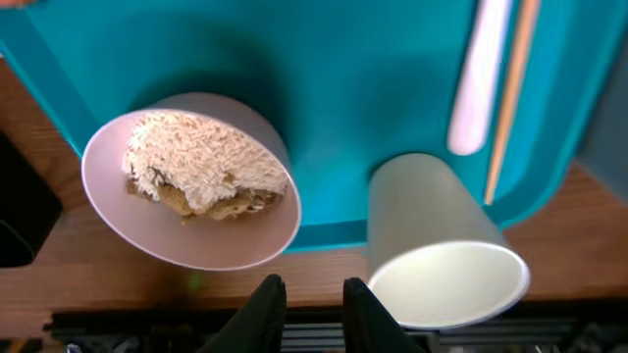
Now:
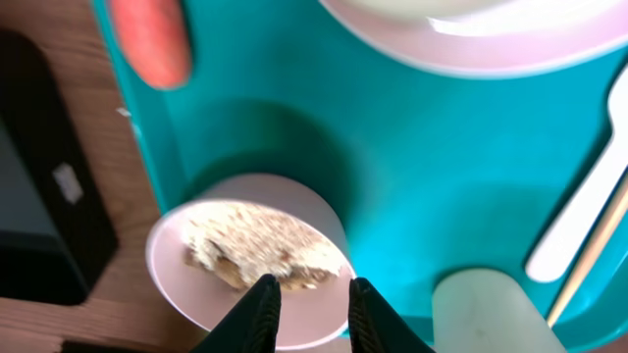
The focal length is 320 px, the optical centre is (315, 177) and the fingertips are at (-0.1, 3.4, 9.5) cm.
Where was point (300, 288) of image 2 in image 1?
[247, 210]
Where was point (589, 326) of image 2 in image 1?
[521, 194]
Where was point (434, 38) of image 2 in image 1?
out of view
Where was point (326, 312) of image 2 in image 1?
[275, 232]
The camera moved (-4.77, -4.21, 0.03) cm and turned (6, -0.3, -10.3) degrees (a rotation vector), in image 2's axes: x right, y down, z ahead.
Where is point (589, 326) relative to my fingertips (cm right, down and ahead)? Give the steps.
Same point in image 1: (521, 194)
Lens distortion: small
With the camera's turn undone = (521, 194) rotated by (-6, 0.3, 10.3) degrees = (517, 266)
Disparity in x = 517 - 589 = -72 px
Pixels from centre = 517 - 315 = 202 px
Depth = (focal length * move right - pixels from centre * move ahead) / disparity = (320 * (-4.77) - 202 * 0.03) / (-72) = (-1526.4 - 6.06) / (-72) = -1532.46 / (-72) = 21.3 cm
Right of the camera ~ 18.5 cm
Down from the camera ~ 10.1 cm
From the fingertips = (right, down, depth) - fingertips = (18.5, 10.1, 21.3) - (-0.1, 3.4, 9.5) = (18.6, 6.7, 11.8) cm
If I closed now, would that point be between the fingertips? no
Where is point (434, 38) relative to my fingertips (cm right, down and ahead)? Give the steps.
Same point in image 1: out of view, so can't triangulate
Depth by eye ~ 12.8 cm
Right of the camera = (x - centre x) * depth / focal length = (434 - 315) * 12.8 / 320 = 4.8 cm
Down from the camera = (y - centre y) * depth / focal length = (38 - 177) * 12.8 / 320 = -5.6 cm
From the fingertips = (right, down, depth) - fingertips = (4.8, -5.6, 12.8) - (-0.1, 3.4, 9.5) = (4.9, -9.0, 3.3) cm
If I closed now, would that point be between the fingertips? no
